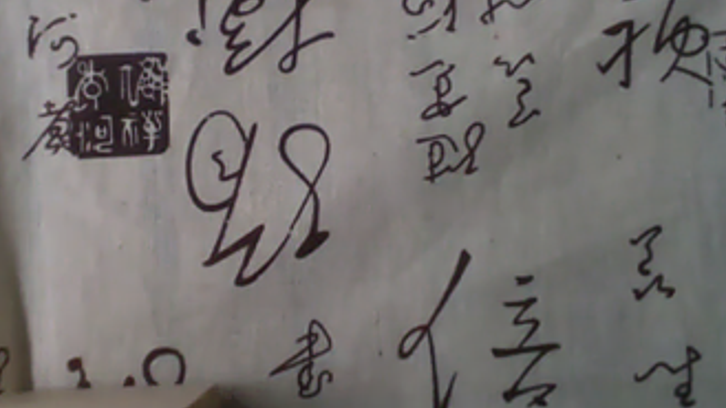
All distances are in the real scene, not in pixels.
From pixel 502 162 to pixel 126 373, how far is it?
0.422ft

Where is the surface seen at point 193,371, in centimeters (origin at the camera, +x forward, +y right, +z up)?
(29.4, -5.1, -5.0)

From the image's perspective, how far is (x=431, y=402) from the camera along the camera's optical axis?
296 millimetres

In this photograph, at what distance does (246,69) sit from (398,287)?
80mm

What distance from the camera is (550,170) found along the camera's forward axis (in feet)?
0.991

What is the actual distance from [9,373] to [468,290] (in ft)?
0.458

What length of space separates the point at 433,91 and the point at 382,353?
3.13 inches

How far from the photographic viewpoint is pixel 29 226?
29.4cm

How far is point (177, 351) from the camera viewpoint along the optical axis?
0.964 feet

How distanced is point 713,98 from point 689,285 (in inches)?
2.18

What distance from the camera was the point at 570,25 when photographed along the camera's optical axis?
304 mm

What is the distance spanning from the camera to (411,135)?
0.300m

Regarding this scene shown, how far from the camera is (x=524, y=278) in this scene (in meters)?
0.300

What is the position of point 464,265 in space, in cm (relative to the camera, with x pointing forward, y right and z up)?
(29.9, 3.0, -1.8)

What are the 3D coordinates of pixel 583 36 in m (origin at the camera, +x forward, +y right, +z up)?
(0.304, 0.065, 0.050)

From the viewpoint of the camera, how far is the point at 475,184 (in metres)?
0.301

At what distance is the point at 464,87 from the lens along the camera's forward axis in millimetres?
301

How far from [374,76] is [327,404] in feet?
0.325
